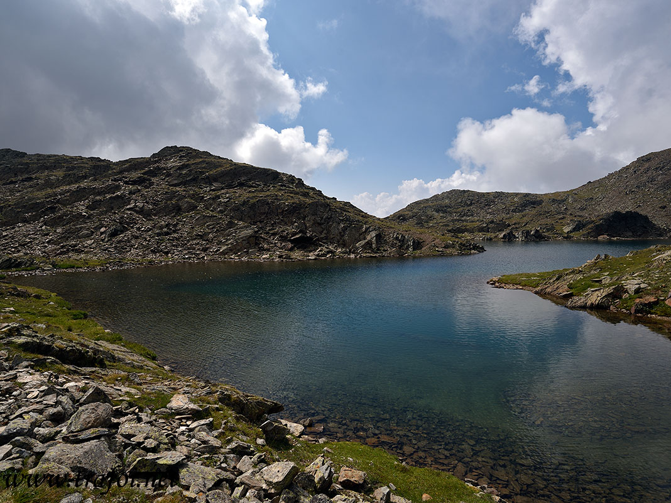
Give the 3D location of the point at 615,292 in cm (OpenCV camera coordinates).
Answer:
(5364, 821, 6155)

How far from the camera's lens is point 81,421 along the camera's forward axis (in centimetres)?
1285

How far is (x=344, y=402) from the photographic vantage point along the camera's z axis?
1145 inches

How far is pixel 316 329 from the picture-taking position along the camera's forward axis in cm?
5041

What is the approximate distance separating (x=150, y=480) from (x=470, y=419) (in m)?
24.7

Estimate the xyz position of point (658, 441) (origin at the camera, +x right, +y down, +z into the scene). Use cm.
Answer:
(2387, 1416, 2375)

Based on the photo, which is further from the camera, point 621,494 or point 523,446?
point 523,446

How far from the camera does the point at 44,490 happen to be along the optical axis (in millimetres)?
8922

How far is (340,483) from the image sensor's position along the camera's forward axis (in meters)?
15.0

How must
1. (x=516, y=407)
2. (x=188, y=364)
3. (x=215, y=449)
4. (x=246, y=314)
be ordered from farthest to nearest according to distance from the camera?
(x=246, y=314) > (x=188, y=364) > (x=516, y=407) > (x=215, y=449)

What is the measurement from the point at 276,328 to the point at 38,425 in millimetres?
38636

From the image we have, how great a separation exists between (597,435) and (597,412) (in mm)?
3685

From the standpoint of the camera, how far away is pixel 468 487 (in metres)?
18.3

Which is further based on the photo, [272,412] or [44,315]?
[44,315]

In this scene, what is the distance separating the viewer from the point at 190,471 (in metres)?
11.6

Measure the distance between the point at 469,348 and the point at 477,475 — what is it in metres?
23.8

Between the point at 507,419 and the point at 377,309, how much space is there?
37.7 metres

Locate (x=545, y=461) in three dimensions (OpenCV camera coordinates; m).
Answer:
(14.43, 14.58, 22.01)

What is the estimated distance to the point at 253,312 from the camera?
59.6 meters

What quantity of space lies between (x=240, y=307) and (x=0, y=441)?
5306cm

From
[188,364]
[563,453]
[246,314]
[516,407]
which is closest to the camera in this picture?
[563,453]

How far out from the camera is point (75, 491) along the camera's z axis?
930 centimetres

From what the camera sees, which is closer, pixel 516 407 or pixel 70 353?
pixel 70 353
